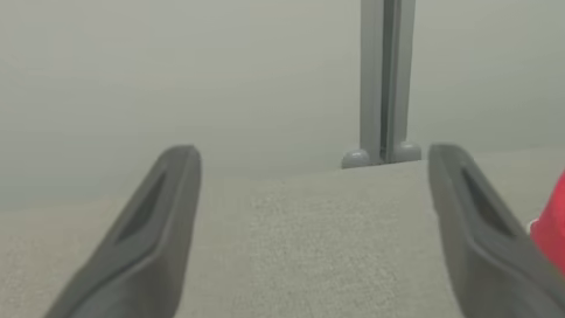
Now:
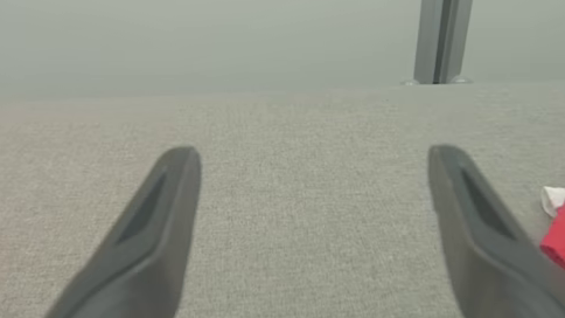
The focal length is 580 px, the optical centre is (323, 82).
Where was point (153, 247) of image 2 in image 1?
on the gripper
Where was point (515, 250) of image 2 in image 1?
on the gripper
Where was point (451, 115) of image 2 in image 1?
[389, 208]
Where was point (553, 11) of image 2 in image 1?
[492, 71]
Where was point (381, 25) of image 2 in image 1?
[321, 98]
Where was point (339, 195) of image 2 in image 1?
out of view
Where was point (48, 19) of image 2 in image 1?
out of view
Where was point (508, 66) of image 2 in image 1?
[453, 128]
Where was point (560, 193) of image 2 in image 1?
hidden
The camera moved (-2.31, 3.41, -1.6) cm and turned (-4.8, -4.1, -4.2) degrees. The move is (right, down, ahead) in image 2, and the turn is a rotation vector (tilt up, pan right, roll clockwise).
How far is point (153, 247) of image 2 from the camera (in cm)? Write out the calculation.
Same point in image 1: it moves with the camera, so can't triangulate
Depth ≈ 7.7 cm
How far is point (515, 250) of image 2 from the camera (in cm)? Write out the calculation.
Same point in image 1: it moves with the camera, so can't triangulate
Depth ≈ 7.7 cm
